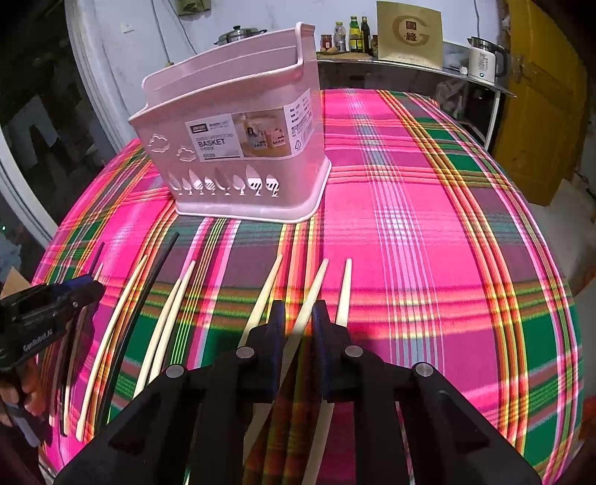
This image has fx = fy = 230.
Prompt: Need the closer of pixel (x=256, y=120) and the cream chopstick located at (x=315, y=287) to the camera.
Response: Pixel (x=256, y=120) is the nearer one.

Prompt: How far does the camera sit from pixel (x=401, y=357) in millimetres?
Response: The depth is 103 mm.

Prompt: Which is closer to the camera if you compare pixel (x=380, y=314) and pixel (x=231, y=261)?
Response: It's pixel (x=380, y=314).

